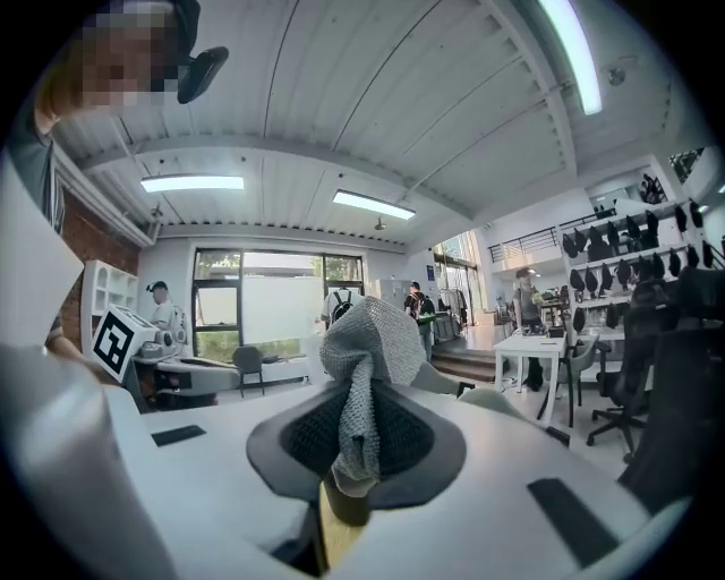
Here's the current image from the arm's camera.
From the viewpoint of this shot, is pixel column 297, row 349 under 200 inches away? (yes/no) yes
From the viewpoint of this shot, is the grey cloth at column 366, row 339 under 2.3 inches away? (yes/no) no
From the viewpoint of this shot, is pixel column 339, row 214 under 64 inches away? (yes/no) no
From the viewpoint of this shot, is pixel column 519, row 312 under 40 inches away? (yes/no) no
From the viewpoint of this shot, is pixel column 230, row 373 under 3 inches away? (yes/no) no
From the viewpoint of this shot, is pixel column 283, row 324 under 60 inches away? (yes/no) no
